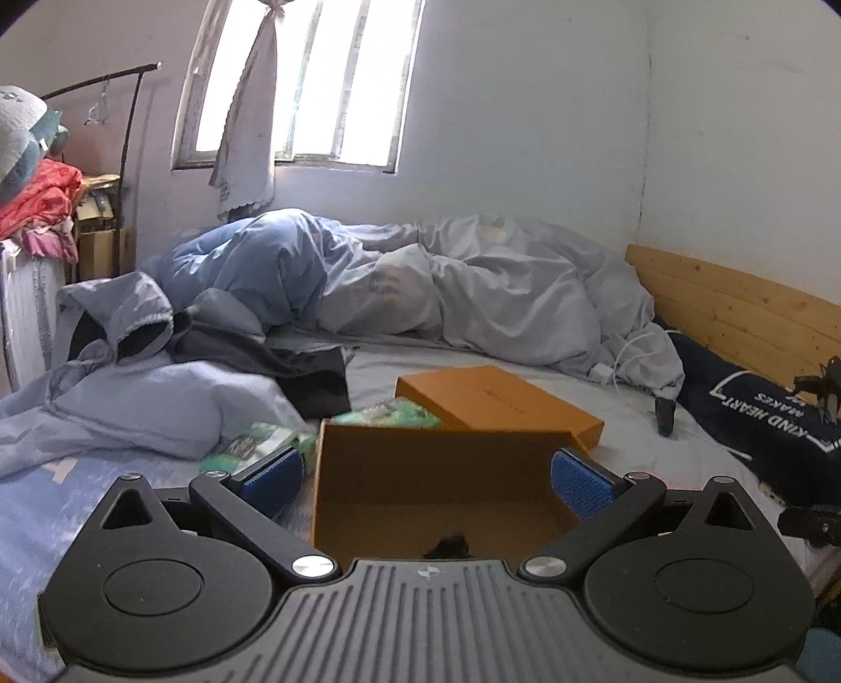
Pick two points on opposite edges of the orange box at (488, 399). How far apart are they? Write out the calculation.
Real size ≈ 32.6 cm
Endpoints: (396, 386), (591, 414)
Apparent size = √((591 − 396)² + (414 − 386)²) = 197 px
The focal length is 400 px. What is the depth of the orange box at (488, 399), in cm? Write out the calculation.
Distance from the camera = focal length × real size ÷ apparent size = 400 × 32.6 ÷ 197 = 66.2 cm
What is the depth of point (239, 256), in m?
0.711
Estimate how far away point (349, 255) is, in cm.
97.2
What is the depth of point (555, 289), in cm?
95.5
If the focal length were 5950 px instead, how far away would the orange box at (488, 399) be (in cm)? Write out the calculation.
Distance from the camera = focal length × real size ÷ apparent size = 5950 × 32.6 ÷ 197 = 984.6 cm
